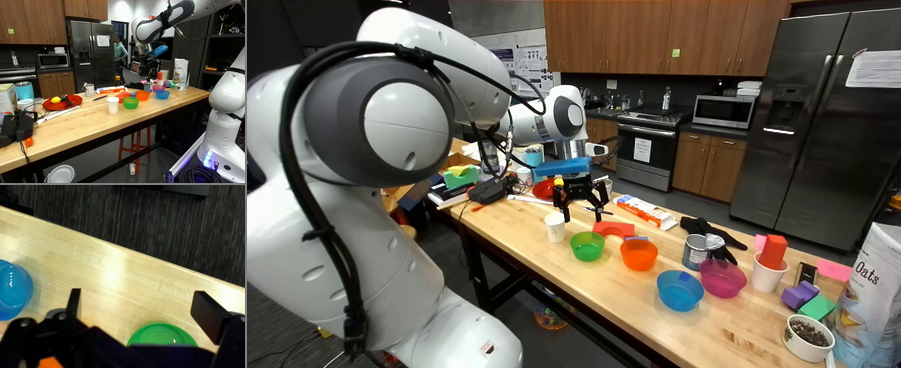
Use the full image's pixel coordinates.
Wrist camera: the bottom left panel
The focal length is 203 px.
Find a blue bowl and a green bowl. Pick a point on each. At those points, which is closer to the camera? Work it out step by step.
Blue bowl: at (3, 285), depth ≈ 43.5 cm
Green bowl: at (162, 335), depth ≈ 37.3 cm
Compare the depths: 37.3 < 43.5
Closer to the camera: green bowl
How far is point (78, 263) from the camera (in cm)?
39.5
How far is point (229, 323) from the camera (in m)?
0.115
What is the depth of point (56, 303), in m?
0.414
